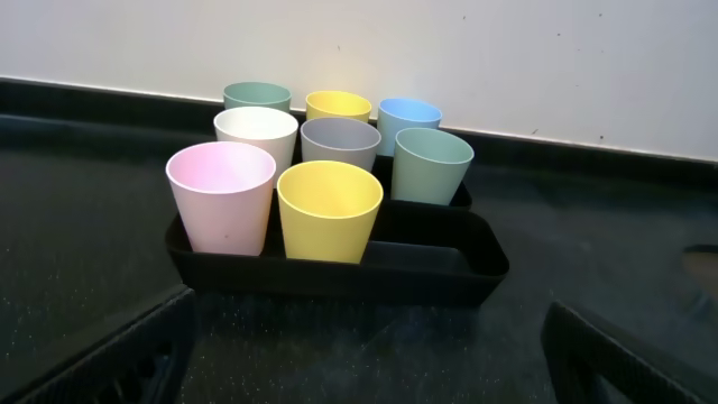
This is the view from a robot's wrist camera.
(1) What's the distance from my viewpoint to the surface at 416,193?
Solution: ~369 mm.
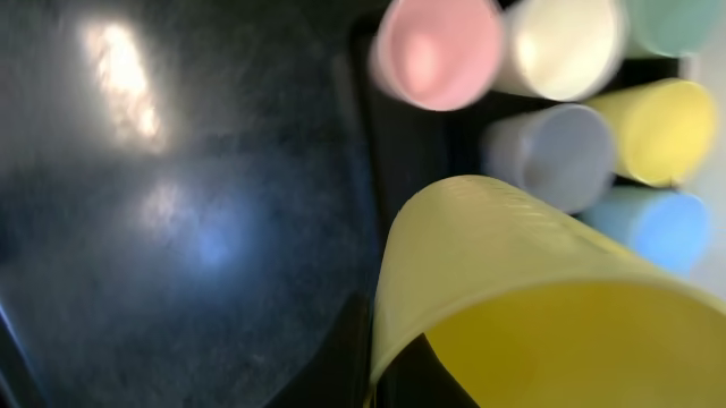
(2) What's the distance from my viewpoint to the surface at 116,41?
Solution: ~260 mm.
